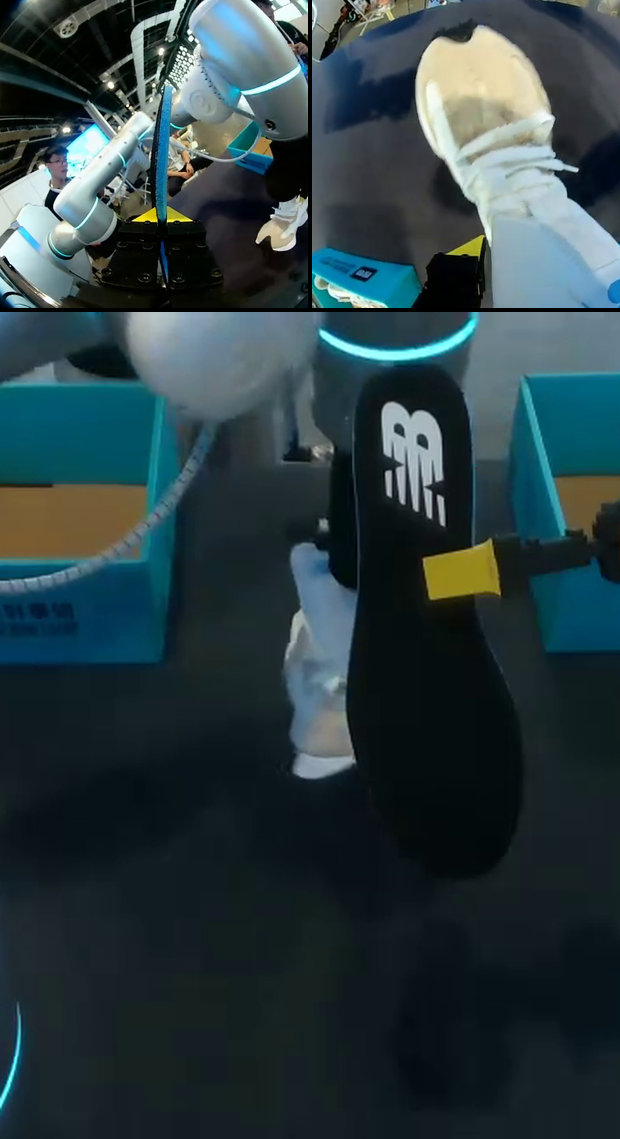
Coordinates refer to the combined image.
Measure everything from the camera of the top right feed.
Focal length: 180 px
Question: Which is closer to where the photo was taken from, the surface at (380, 49) or the surface at (609, 133)?
Answer: The surface at (609, 133)

Question: Give the range difference of the surface at (352, 141) relative to the surface at (595, 132).
Answer: Roughly 9.2 cm

Question: Which has the larger distance to the camera, the surface at (355, 247) or the surface at (588, 134)?
Answer: The surface at (355, 247)

